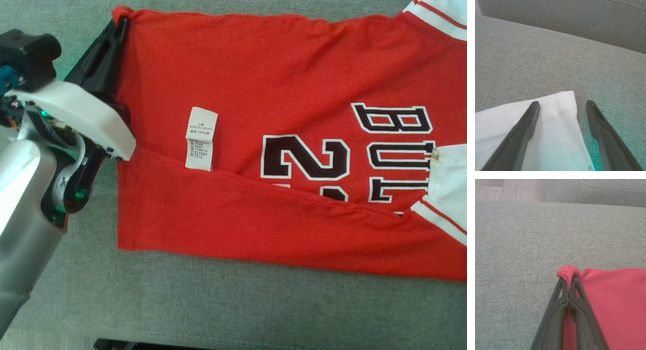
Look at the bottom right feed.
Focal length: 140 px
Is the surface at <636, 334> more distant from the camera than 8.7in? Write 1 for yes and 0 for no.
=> 0
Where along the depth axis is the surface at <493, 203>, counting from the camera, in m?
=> Roughly 0.211m.
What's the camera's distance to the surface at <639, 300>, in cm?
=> Roughly 11.9cm from the viewpoint.
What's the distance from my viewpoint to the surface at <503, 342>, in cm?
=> 9.7cm or so.
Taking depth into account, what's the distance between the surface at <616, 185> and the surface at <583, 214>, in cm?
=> The distance is about 24.1cm.
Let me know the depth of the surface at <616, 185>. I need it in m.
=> Roughly 0.369m.
